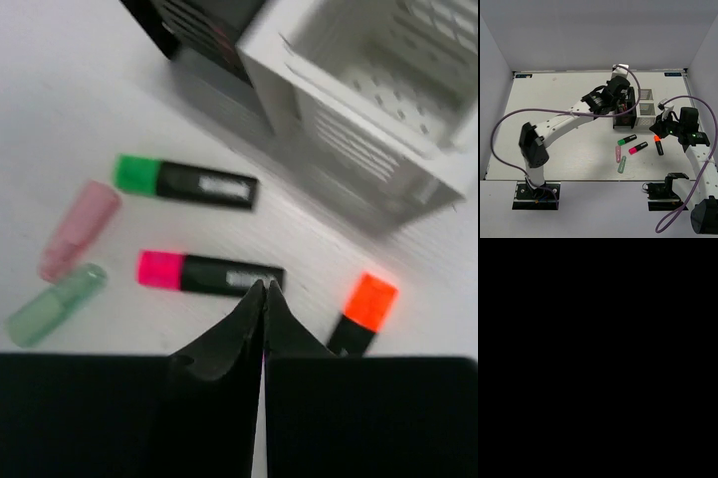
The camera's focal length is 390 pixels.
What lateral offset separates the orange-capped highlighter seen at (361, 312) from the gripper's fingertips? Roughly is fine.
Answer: The sideways correction needed to align the end effector with the orange-capped highlighter seen at (361, 312) is 6 cm to the right.
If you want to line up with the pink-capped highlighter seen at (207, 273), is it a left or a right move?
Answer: To grasp the pink-capped highlighter seen at (207, 273), the jaws have to slide left.
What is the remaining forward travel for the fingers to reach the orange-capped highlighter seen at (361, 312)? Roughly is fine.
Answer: Along the tool axis, the orange-capped highlighter seen at (361, 312) sits beyond the tool tip by 5 cm.
